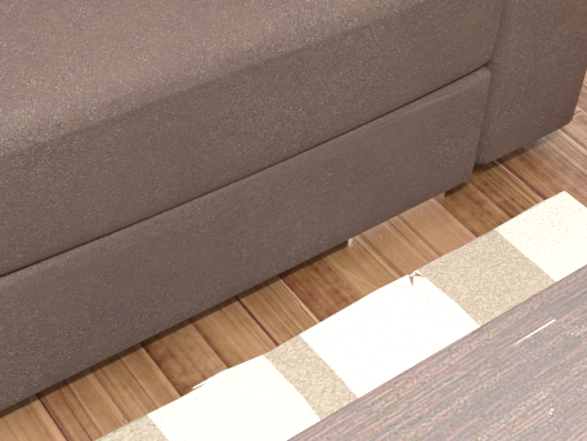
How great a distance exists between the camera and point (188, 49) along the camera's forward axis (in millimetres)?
1448

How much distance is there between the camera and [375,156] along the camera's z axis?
1803 millimetres

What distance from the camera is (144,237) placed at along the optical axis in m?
1.60

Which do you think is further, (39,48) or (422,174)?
(422,174)

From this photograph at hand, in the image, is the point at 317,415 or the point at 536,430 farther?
the point at 317,415

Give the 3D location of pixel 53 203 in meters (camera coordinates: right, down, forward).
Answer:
(-0.29, -0.02, 1.44)

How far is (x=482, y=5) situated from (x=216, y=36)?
469mm

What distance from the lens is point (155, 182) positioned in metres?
1.52

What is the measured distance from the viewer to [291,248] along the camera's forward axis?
1.82 metres

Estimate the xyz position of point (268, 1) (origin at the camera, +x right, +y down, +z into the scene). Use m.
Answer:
(-0.03, -0.29, 1.52)

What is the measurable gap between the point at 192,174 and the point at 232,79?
15 cm

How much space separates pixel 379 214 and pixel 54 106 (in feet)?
2.30

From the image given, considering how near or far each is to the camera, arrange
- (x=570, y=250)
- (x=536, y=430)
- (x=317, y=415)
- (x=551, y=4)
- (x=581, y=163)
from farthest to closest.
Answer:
1. (x=581, y=163)
2. (x=570, y=250)
3. (x=551, y=4)
4. (x=317, y=415)
5. (x=536, y=430)

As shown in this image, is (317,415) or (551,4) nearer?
(317,415)

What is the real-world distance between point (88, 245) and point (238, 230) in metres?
0.25

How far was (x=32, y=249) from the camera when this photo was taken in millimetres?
1472

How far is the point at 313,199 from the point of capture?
177cm

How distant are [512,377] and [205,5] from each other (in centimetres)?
68

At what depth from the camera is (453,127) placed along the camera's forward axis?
188cm

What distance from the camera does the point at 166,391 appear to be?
5.74 feet

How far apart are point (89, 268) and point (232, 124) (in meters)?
0.27

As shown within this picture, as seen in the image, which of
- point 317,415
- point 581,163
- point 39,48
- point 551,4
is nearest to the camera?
point 39,48

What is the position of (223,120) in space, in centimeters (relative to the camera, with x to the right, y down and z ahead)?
(-9, -13, 153)
